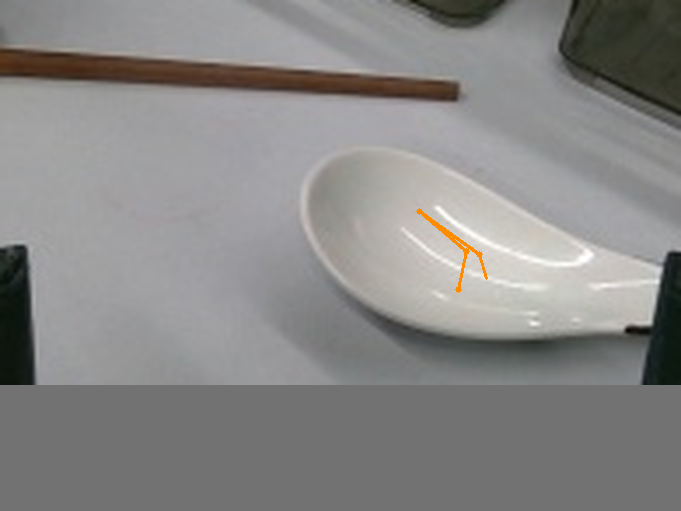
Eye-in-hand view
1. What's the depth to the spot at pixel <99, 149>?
19.5 centimetres
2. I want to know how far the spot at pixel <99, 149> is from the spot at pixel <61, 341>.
5.9 centimetres
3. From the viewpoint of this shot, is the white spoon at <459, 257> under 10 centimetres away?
nope
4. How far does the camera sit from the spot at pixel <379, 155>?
16.6 centimetres
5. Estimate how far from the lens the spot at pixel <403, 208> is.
16.4 centimetres
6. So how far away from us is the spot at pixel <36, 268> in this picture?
16.7 centimetres
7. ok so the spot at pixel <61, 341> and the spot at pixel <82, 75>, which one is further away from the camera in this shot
the spot at pixel <82, 75>
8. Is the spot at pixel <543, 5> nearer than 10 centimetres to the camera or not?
nope
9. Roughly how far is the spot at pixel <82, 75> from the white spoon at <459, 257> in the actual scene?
12.3 centimetres
